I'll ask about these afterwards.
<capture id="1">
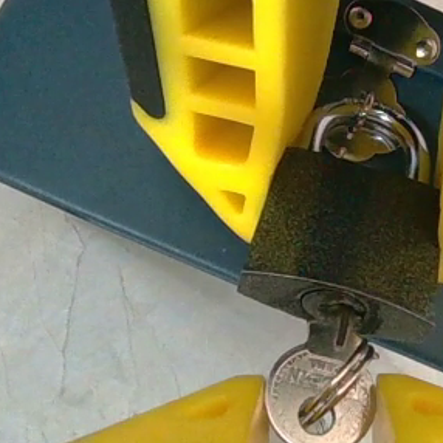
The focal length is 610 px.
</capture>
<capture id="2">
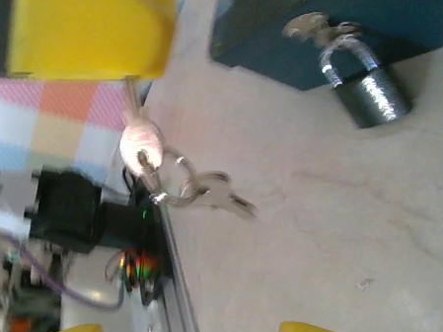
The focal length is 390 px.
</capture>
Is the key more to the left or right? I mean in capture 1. Right
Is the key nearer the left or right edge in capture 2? Left
